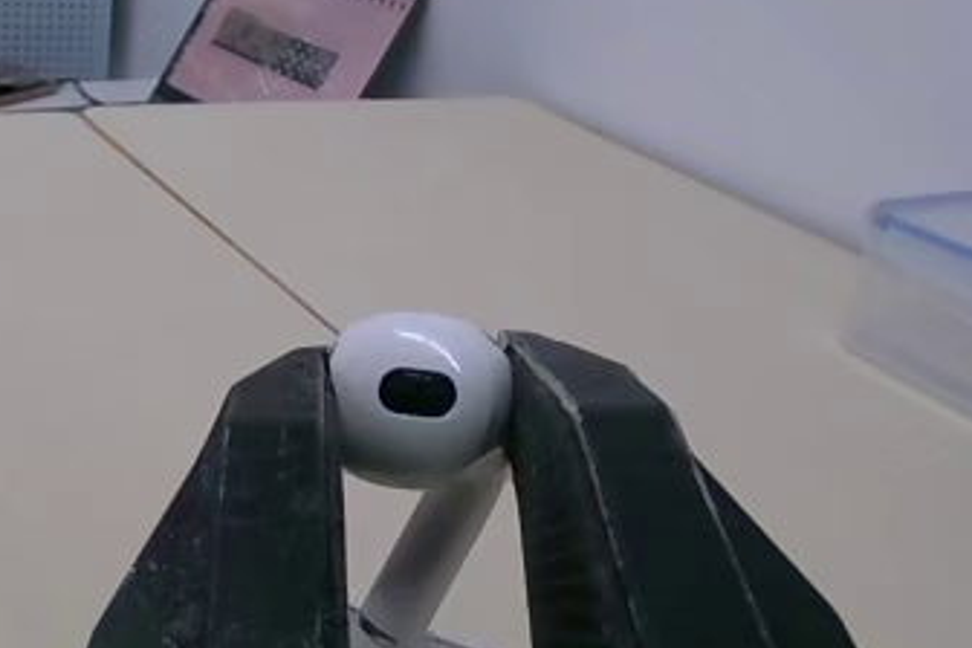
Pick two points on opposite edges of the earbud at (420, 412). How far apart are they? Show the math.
Physical size ≈ 1.5 cm
Endpoints: (420, 313), (420, 487)
Size in the image = 487 − 313 = 174 px
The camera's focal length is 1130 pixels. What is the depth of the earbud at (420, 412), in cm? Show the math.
Distance from the camera = focal length × physical size / size in the image = 1130 × 1.5 / 174 = 9.7 cm
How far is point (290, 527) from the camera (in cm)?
7.0
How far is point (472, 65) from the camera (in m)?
1.04
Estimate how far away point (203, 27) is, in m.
1.25
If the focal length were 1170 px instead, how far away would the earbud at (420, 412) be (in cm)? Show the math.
Distance from the camera = focal length × physical size / size in the image = 1170 × 1.5 / 174 = 10.1 cm
